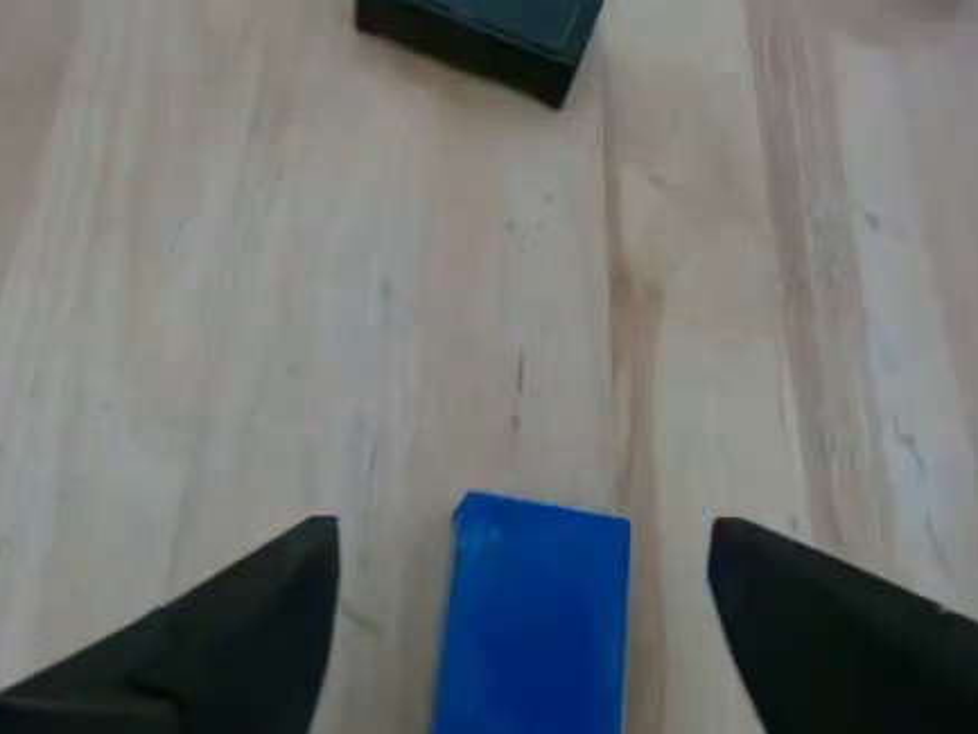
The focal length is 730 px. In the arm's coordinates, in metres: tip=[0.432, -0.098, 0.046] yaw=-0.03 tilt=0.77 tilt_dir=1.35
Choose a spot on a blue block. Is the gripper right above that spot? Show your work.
Blue block: pixel (531, 656)
Going straight down, the gripper lands at: (482, 578)
Error right in the picture: about 0.009 m
Error up in the picture: about -0.014 m
Picture right, in the arm's axes = (cos(yaw), sin(yaw)) = (cos(-0.03), sin(-0.03)) = (1.000, -0.030)
Picture up, in the arm's axes = (-sin(yaw), cos(yaw)) = (0.030, 1.000)
Move = error right * picture right + error up * picture up = 0.009 * (1.000, -0.030) + (-0.014) * (0.030, 1.000) = (0.009, -0.014) m
New position = tip + move = (0.432, -0.098) + (0.009, -0.014) = (0.441, -0.112) m
Length of the move = sqrt(0.009^2 + (-0.014)^2) = 0.017 m
Lined up (within 0.02 m)? 0.017 < 0.02, so yes
